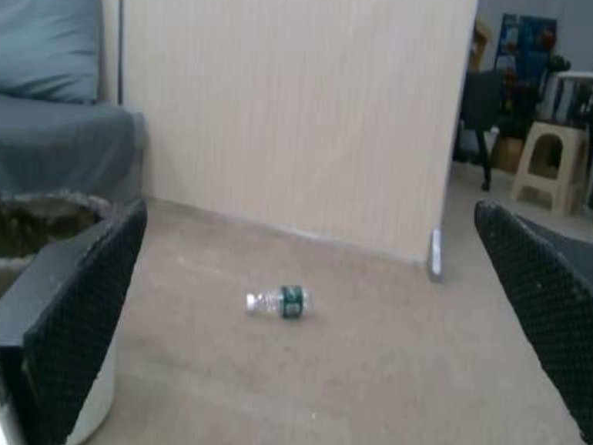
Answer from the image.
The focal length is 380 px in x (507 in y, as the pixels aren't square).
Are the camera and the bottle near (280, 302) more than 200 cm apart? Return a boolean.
False
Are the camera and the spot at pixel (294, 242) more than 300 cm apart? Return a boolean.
False
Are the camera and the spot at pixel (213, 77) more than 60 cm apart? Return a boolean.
True
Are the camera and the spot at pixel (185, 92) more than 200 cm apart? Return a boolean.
False
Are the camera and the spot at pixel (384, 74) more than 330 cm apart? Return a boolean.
False
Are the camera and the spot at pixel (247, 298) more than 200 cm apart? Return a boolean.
False
